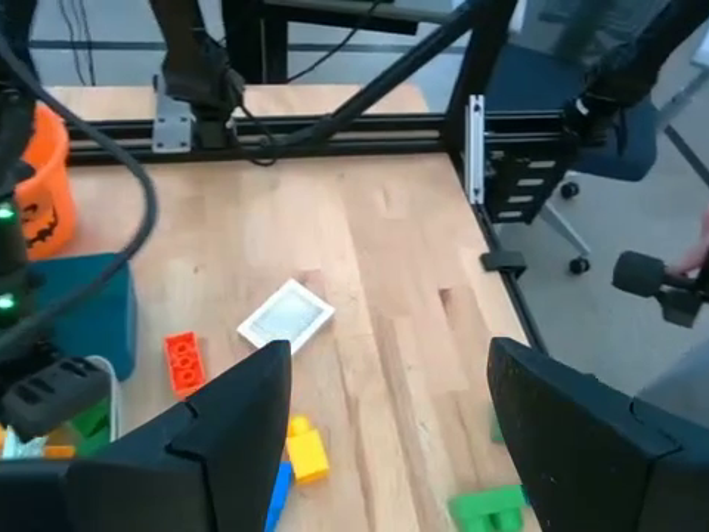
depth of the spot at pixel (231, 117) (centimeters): 69.2
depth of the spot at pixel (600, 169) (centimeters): 135.2
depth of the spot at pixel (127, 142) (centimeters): 67.2
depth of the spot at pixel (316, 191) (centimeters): 68.0
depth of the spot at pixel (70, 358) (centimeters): 32.3
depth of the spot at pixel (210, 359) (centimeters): 51.1
